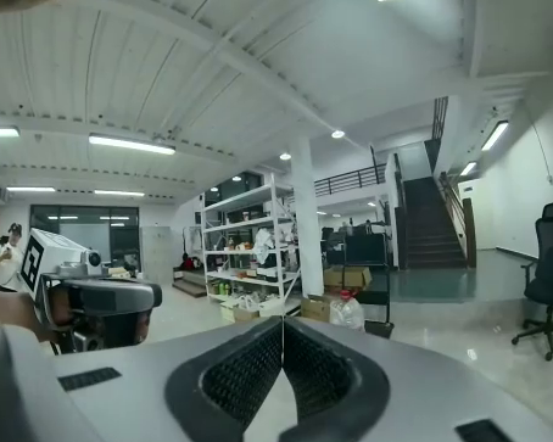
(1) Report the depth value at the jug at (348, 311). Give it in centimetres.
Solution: Approximately 124.7 cm
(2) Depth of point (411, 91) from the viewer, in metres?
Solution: Approximately 1.628 m
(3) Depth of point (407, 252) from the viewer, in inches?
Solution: Approximately 127.8 in
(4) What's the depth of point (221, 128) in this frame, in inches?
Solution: Approximately 104.7 in
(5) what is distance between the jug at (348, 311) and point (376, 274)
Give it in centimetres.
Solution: Approximately 239.4 cm
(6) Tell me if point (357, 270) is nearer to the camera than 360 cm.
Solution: Yes
